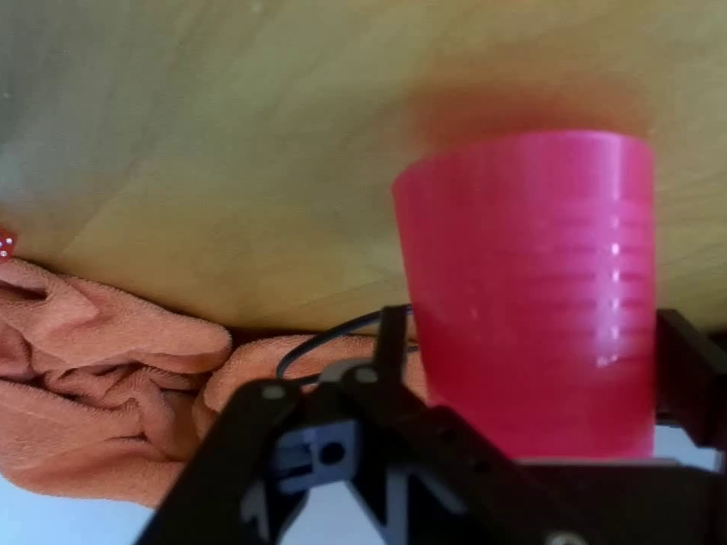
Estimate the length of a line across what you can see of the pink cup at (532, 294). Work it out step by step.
True size ≈ 6.4 cm
Opposite edges: (410, 296), (653, 293)
Size in pixels = √((653 − 410)² + (296 − 293)²) = 243 px
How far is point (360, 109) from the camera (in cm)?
16.5
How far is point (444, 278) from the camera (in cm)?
14.2
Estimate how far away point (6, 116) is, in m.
0.193
